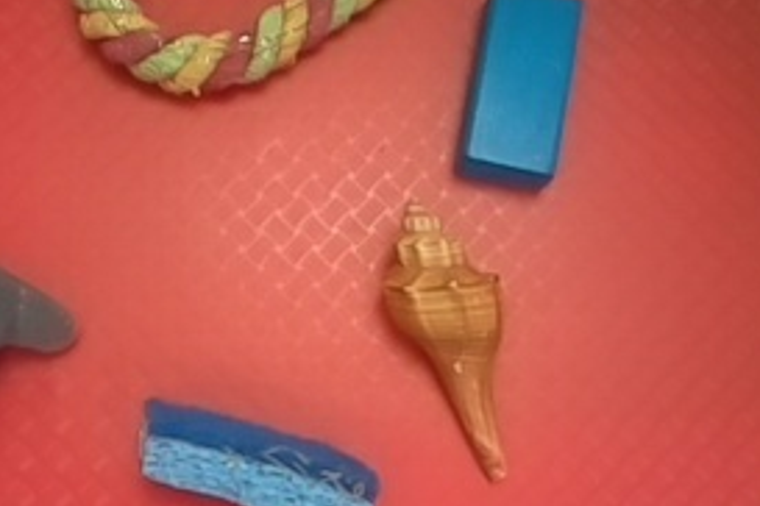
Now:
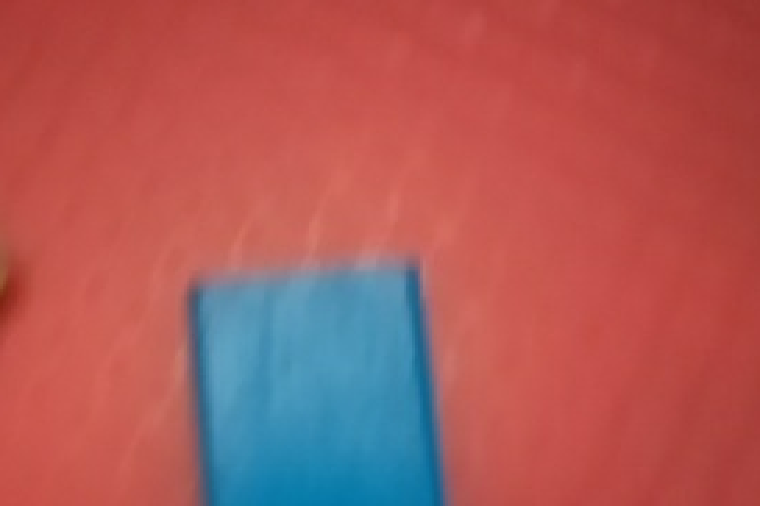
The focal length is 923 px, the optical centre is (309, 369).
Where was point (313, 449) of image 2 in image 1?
[525, 53]
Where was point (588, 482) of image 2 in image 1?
[620, 121]
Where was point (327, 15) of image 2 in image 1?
out of view
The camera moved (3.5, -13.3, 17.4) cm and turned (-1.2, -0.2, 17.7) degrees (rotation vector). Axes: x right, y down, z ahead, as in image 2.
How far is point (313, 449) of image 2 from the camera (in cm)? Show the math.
Same point in image 1: (525, 53)
Lens distortion: small
Without the rotation = (525, 53) rotated by (1.2, 0.2, -17.7) degrees = (420, -21)
Parallax in y = -21 - 449 = -470 px
Pixels from centre = -21 - 369 = -390 px
Depth = (focal length * move down - pixels from centre * move ahead) / parallax = (923 * (-13.3) - (-390) * 17.4) / (-470) = (-12275.9 - (-6786)) / (-470) = -5489.9 / (-470) = 11.7 cm
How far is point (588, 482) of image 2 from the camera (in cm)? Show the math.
Same point in image 1: (620, 121)
Lens distortion: small
Without the rotation = (620, 121) rotated by (1.2, 0.2, -17.7) degrees = (532, 16)
Parallax in y = 16 - 482 = -466 px
Pixels from centre = 16 - 369 = -353 px
Depth = (focal length * move down - pixels from centre * move ahead) / parallax = (923 * (-13.3) - (-353) * 17.4) / (-466) = (-12275.9 - (-6142.2)) / (-466) = -6133.7 / (-466) = 13.2 cm
